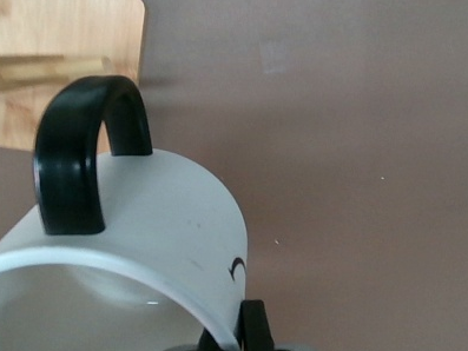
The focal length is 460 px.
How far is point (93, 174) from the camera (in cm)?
10.7
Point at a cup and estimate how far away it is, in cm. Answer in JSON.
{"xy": [66, 298], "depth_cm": 18.4}
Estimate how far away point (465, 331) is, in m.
0.54
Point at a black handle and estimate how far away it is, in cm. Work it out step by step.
Position in the image: (92, 100)
Endpoints: (90, 76), (94, 234)
Size in the image = sqrt((94 - 90)^2 + (234 - 76)^2) = 158 px
Physical size: about 4.2 cm
Distance from the camera = focal length * physical size / size in the image = 460 * 4.2 / 158 = 12.2 cm
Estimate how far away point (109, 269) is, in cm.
10.5
